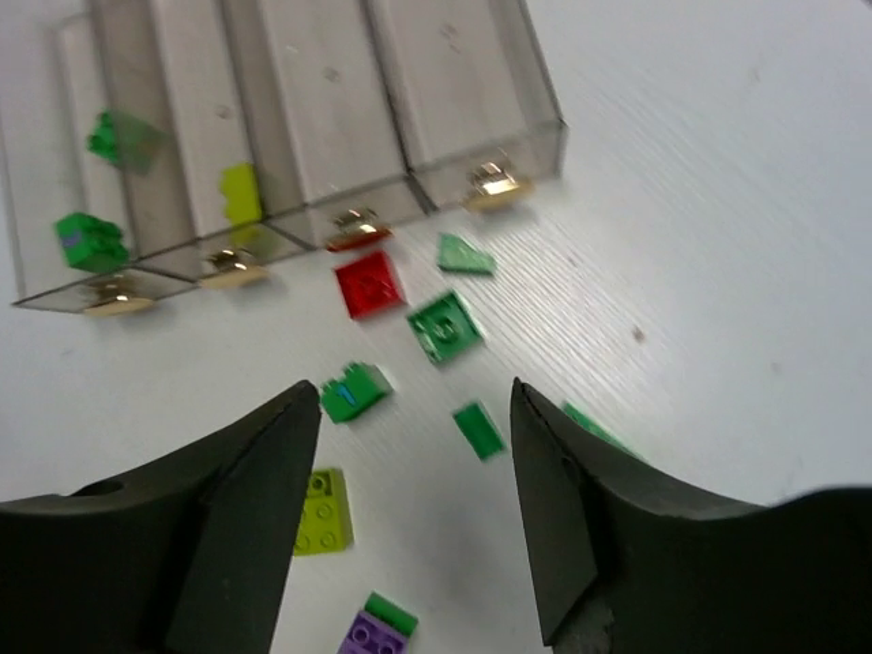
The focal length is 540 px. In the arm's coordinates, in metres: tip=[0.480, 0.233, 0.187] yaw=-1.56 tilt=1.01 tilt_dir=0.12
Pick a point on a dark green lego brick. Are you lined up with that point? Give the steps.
Dark green lego brick: at (473, 421)
Spot straight below the gripper: (473, 396)
Error right in the image ≈ 0.002 m
Error up in the image ≈ -0.014 m
Image right, in the arm's axes = (cos(yaw), sin(yaw)) = (cos(-1.56), sin(-1.56)) = (0.011, -1.000)
Image up, in the arm's axes = (-sin(yaw), cos(yaw)) = (1.000, 0.011)
Move = error right * image right + error up * image up = 0.002 * (0.011, -1.000) + (-0.014) * (1.000, 0.011) = (-0.014, -0.002) m
Target = tip + move = (0.480, 0.233) + (-0.014, -0.002) = (0.466, 0.231) m
Length of the move = sqrt((-0.014)^2 + (-0.002)^2) = 0.014 m
Lined up (within 0.02 m)? 0.014 < 0.02, so yes
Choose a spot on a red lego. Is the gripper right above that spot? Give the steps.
Red lego: at (368, 279)
Spot straight below the gripper: (473, 396)
Error right in the image ≈ -0.060 m
Error up in the image ≈ 0.068 m
Image right, in the arm's axes = (cos(yaw), sin(yaw)) = (cos(-1.56), sin(-1.56)) = (0.011, -1.000)
Image up, in the arm's axes = (-sin(yaw), cos(yaw)) = (1.000, 0.011)
Move = error right * image right + error up * image up = -0.060 * (0.011, -1.000) + 0.068 * (1.000, 0.011) = (0.067, 0.061) m
Target = tip + move = (0.480, 0.233) + (0.067, 0.061) = (0.547, 0.294) m
Length of the move = sqrt(0.067^2 + 0.061^2) = 0.091 m
Lined up (within 0.02 m)? 0.091 >= 0.02, so no
